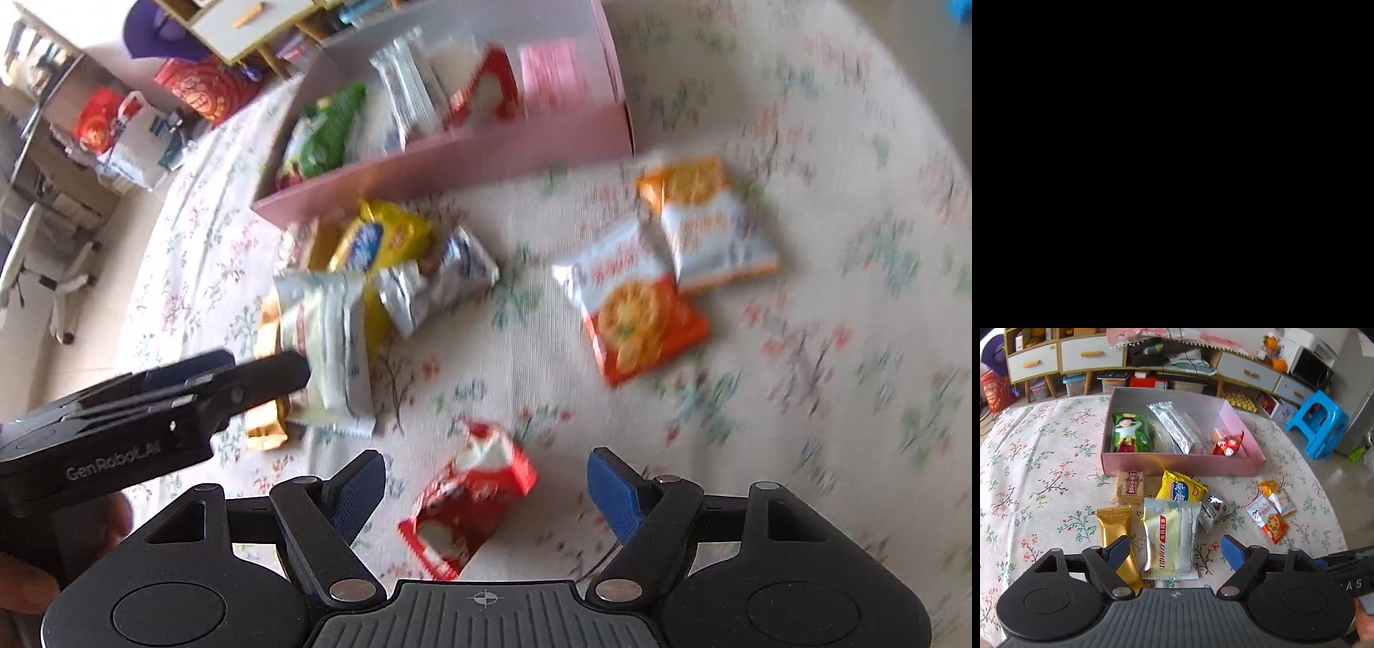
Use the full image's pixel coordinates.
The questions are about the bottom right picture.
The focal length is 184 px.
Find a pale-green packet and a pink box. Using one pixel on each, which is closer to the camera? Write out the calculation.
Pale-green packet: at (1169, 540), depth ≈ 18.1 cm
Pink box: at (1181, 467), depth ≈ 24.7 cm
Depths: 18.1 < 24.7
Answer: pale-green packet
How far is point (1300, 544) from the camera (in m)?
0.240
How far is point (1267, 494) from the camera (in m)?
0.277
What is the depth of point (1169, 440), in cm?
25.9
